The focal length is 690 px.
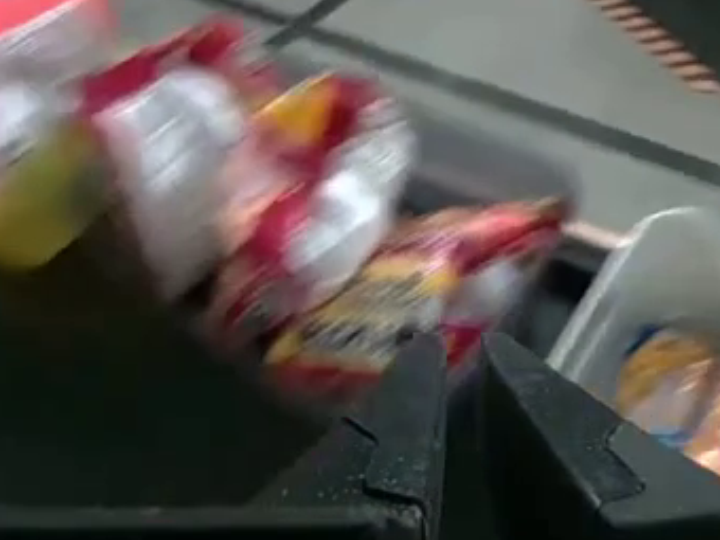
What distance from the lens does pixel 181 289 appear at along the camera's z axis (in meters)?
0.33

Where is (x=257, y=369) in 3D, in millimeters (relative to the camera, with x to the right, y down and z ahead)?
(-45, 44, 317)

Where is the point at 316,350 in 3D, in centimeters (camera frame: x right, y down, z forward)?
(-1.7, 3.3, 28.9)

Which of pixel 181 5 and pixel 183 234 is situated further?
pixel 181 5

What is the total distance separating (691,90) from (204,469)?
5.877 ft

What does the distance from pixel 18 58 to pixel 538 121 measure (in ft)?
5.06

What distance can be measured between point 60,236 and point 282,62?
0.15 meters

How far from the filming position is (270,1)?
2.18 metres

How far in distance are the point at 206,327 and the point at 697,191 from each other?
1.46 meters

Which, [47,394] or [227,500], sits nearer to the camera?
[227,500]

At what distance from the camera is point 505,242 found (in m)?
0.27

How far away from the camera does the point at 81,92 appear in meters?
0.26

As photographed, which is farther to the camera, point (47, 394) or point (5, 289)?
point (5, 289)

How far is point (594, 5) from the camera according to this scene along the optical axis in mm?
2008

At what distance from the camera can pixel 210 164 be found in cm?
29.9

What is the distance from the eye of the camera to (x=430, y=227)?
286mm

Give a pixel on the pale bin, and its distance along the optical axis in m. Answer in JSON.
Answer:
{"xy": [638, 299], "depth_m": 0.281}

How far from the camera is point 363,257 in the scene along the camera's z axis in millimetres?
286
